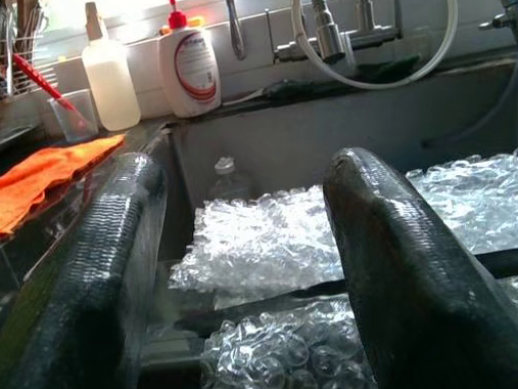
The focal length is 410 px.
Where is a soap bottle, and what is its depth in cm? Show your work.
Position in the image: (104, 55)
Edge pixels: (85, 70), (126, 61)
Span in the image = √((126 − 85)² + (70 − 61)²) = 42 px
True span ≈ 6.7 cm
Depth = focal length × true span ÷ span in the image = 410 × 6.7 ÷ 42 = 65.4 cm
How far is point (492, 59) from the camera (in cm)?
57.7
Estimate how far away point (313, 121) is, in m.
0.620
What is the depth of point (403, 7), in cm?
60.2
